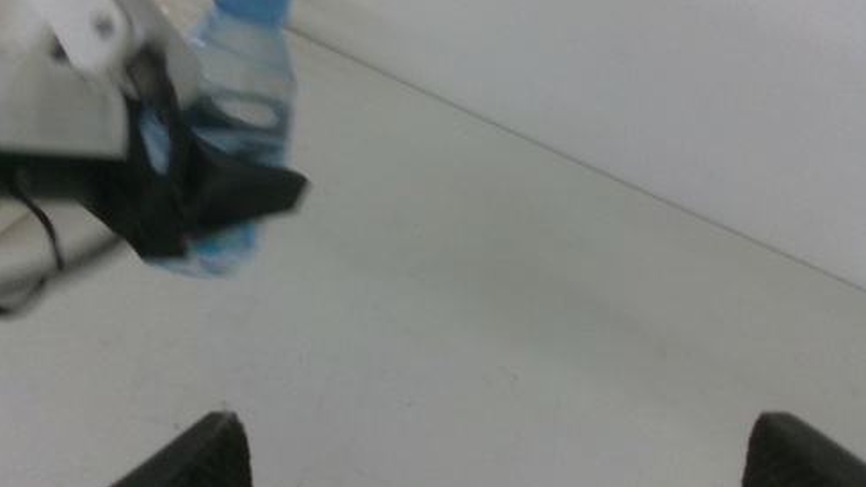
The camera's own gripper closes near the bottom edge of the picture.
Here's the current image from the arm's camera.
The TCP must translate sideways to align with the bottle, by 4.0 inches left.
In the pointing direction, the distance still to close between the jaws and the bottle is 9.8 inches.
